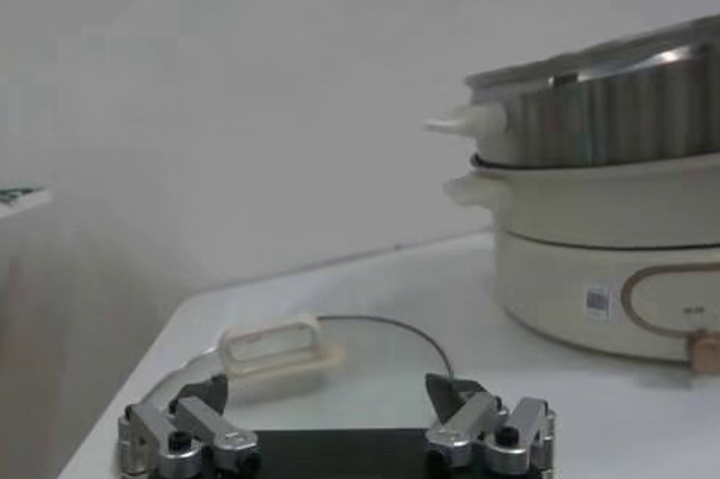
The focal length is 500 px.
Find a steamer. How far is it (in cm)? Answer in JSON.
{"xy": [636, 212], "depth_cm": 31.4}
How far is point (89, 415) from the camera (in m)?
0.86
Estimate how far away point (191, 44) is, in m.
0.68
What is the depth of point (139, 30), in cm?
67.7
